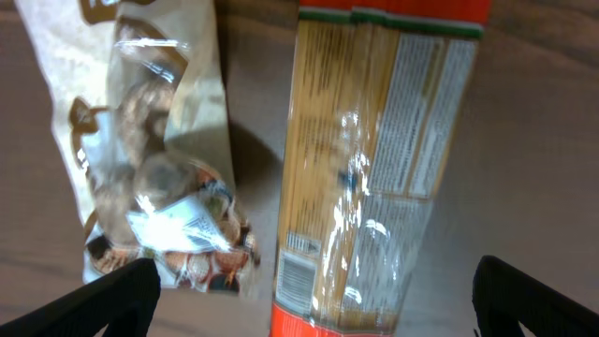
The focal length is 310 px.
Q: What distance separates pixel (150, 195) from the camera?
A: 154 millimetres
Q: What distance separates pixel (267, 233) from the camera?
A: 221 millimetres
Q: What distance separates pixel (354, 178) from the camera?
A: 165 millimetres
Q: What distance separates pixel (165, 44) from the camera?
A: 145 millimetres
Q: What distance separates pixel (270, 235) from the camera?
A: 222 millimetres
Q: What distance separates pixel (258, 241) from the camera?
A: 225 millimetres
